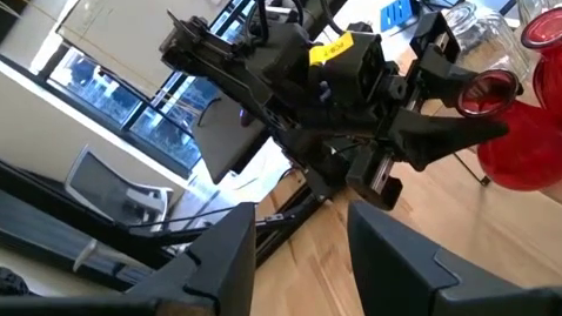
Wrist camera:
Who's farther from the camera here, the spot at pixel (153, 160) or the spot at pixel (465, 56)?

spot at pixel (153, 160)

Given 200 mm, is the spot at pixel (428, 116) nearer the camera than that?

No

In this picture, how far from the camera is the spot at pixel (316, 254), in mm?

704

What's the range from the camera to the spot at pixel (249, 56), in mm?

376

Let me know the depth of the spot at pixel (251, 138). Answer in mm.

1080

